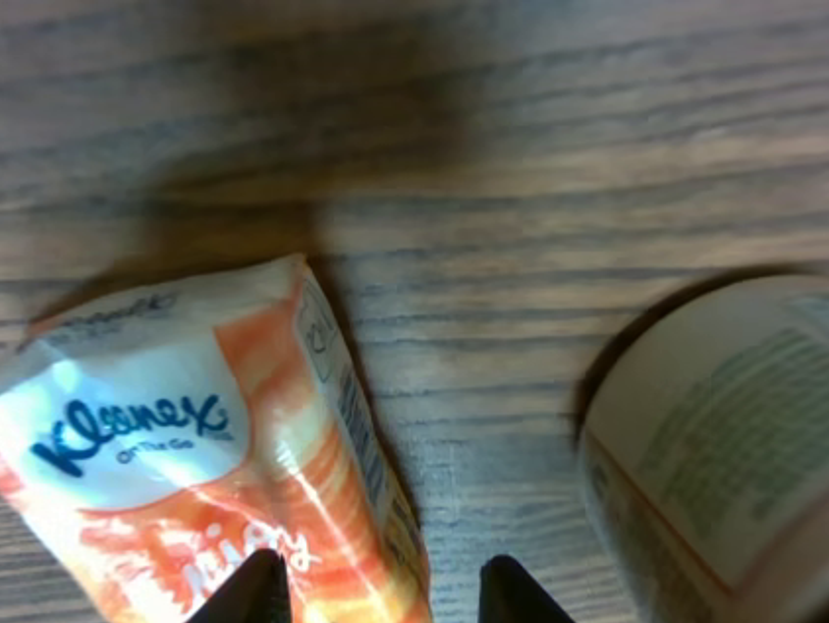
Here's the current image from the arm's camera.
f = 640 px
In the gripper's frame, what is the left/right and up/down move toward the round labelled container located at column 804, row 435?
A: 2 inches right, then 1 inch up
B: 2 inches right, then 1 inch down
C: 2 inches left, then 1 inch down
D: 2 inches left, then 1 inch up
A
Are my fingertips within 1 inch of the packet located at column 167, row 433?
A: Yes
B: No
B
